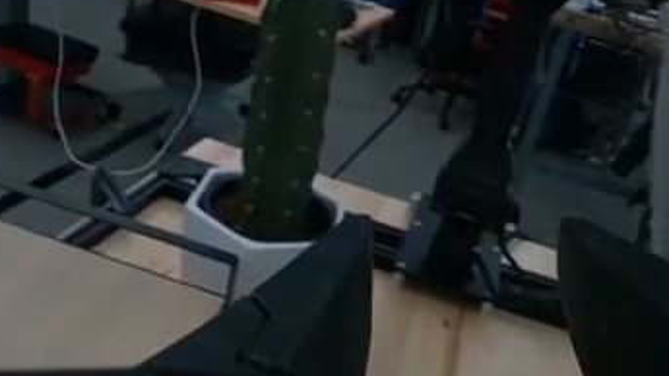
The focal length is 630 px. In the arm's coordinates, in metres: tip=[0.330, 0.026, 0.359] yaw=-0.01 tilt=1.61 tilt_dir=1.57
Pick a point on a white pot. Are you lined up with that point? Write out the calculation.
White pot: at (264, 256)
Going straight down, the gripper lands: below the picture
Gap right in the picture ≈ -0.070 m
Gap up in the picture ≈ 0.355 m
Picture right, in the arm's axes = (cos(yaw), sin(yaw)) = (cos(-0.01), sin(-0.01)) = (1.000, -0.010)
Picture up, in the arm's axes = (-sin(yaw), cos(yaw)) = (0.010, 1.000)
Move = gap right * picture right + gap up * picture up = -0.070 * (1.000, -0.010) + 0.355 * (0.010, 1.000) = (-0.066, 0.356) m
New position = tip + move = (0.330, 0.026) + (-0.066, 0.356) = (0.264, 0.382) m
Distance to move = sqrt((-0.066)^2 + 0.356^2) = 0.362 m
Lined up (within 0.02 m)? 0.362 >= 0.02, so no
